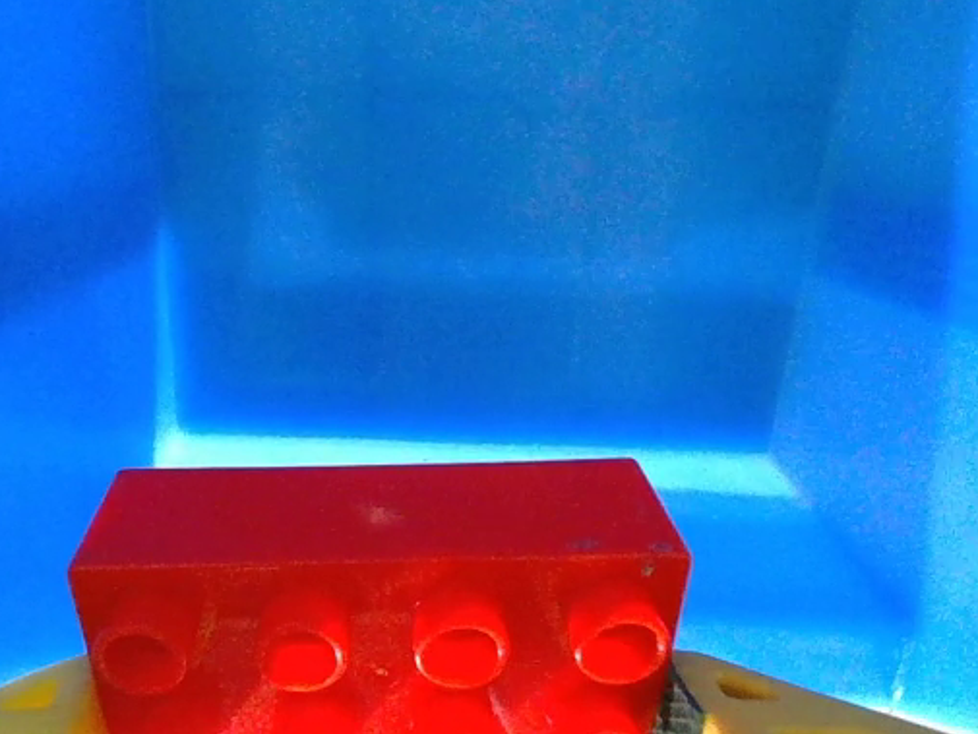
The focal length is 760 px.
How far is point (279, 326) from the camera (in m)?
0.155
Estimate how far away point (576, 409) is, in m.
0.159
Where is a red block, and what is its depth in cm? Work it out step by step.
Pixel: (452, 620)
Opposite edges: (85, 631), (677, 620)
Size in pixels = sqrt((677 - 85)^2 + (631 - 620)^2) = 592 px
True size ≈ 6.3 cm
Distance = focal length * true size / size in pixels = 760 * 6.3 / 592 = 8.1 cm
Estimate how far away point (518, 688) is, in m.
0.084
